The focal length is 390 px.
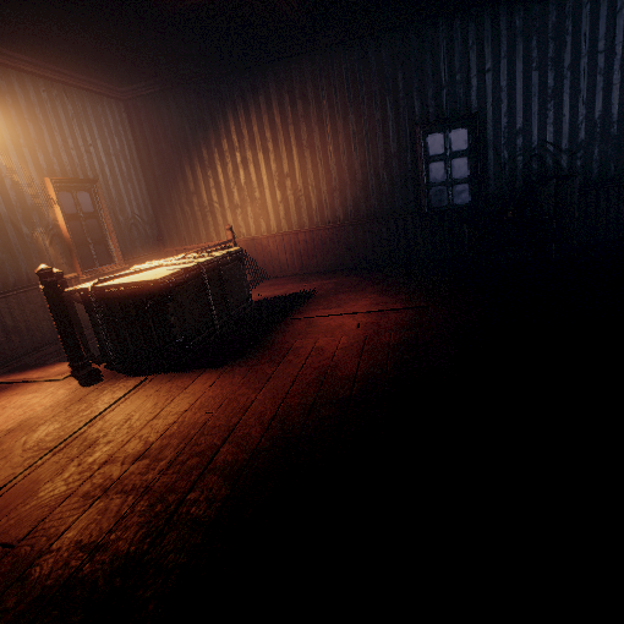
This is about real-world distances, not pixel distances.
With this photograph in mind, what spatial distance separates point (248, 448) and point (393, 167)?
6067 mm

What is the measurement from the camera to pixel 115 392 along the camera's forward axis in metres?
3.47

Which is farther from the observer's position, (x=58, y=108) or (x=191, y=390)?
(x=58, y=108)

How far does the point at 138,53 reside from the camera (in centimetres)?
623

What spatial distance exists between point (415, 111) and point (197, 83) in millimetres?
4000

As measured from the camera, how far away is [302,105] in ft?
23.2

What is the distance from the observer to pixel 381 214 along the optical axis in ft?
24.0

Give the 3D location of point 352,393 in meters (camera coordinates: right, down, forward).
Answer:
(0.29, 0.59, 2.81)

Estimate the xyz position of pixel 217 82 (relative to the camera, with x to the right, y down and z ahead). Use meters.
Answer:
(-1.74, -4.18, 7.28)

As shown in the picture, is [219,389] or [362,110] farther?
[362,110]

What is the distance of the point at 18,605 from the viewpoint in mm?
1533

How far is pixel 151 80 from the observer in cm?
744

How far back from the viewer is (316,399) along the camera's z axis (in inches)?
110

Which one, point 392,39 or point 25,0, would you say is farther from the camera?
point 392,39

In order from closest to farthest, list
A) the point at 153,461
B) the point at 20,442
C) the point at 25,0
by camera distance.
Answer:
1. the point at 153,461
2. the point at 20,442
3. the point at 25,0

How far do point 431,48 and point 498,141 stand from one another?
184cm

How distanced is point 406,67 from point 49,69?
5.59m

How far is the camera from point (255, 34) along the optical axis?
6274 mm

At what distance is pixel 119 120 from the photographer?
7.61 metres

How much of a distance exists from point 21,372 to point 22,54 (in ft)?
14.7

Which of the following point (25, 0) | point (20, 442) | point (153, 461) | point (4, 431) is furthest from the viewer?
point (25, 0)

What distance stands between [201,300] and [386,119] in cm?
470

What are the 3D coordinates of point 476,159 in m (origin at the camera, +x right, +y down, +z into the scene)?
(2.76, -2.55, 6.65)
